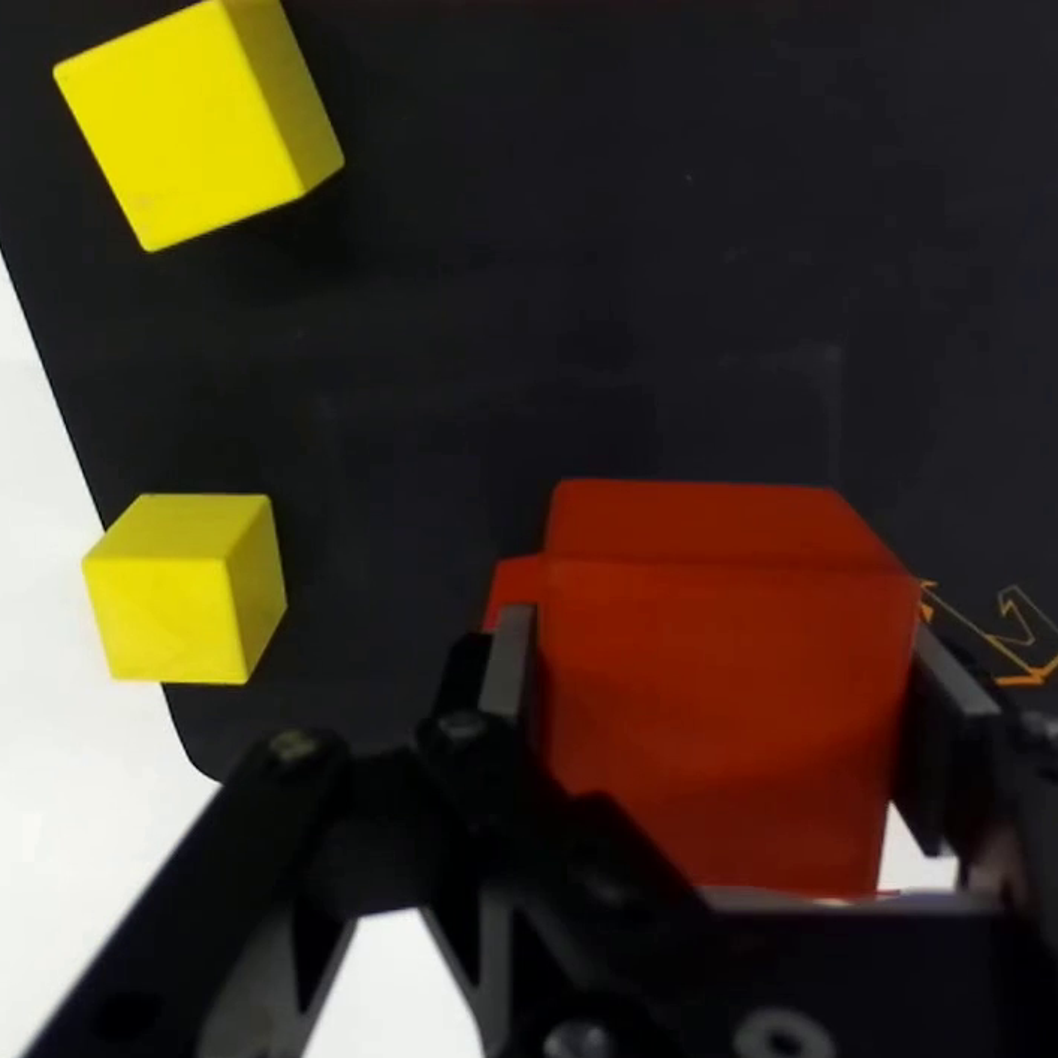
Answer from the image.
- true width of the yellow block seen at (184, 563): 0.07 m
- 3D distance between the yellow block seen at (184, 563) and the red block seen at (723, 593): 0.23 m
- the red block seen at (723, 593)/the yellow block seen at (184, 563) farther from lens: the yellow block
